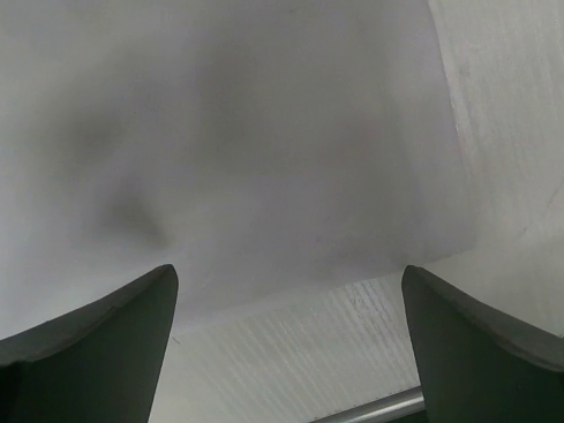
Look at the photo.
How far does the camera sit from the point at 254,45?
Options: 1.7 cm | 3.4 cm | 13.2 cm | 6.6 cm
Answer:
13.2 cm
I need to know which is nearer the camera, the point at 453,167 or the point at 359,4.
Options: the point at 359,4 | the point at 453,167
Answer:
the point at 359,4
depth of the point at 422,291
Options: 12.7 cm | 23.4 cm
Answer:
12.7 cm
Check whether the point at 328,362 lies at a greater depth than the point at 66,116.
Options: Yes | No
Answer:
Yes
